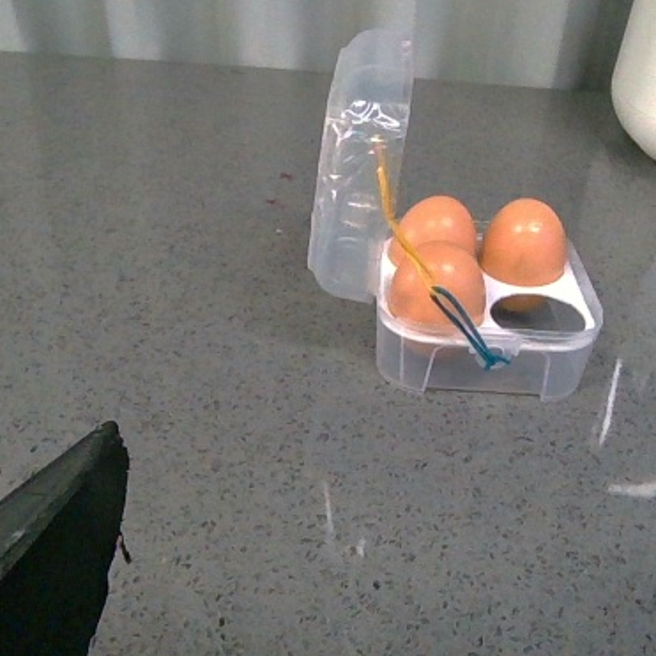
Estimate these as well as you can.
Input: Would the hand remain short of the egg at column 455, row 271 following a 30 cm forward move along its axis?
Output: no
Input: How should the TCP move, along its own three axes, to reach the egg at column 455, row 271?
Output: right: 3.6 cm, down: 7.0 cm and forward: 18.8 cm
